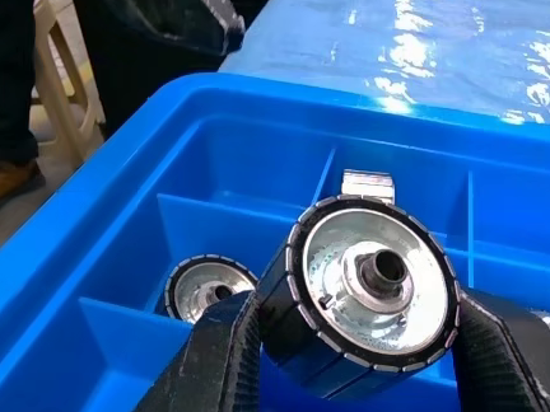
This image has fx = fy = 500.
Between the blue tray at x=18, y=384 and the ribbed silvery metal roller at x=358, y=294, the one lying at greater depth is the blue tray.
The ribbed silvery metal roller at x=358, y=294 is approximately 3 cm in width.
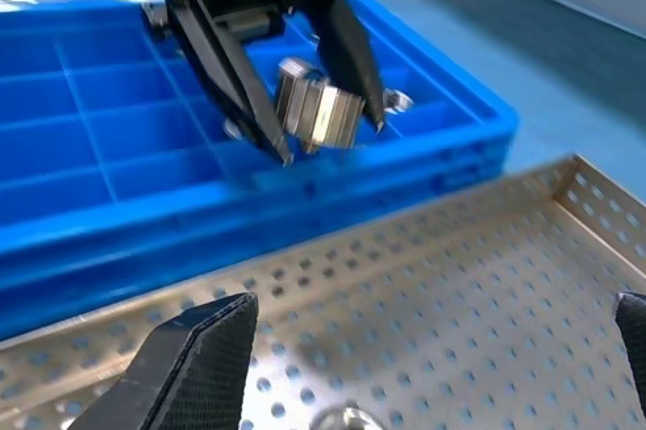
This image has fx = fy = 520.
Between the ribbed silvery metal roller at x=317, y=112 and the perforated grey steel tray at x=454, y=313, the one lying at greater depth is the perforated grey steel tray.
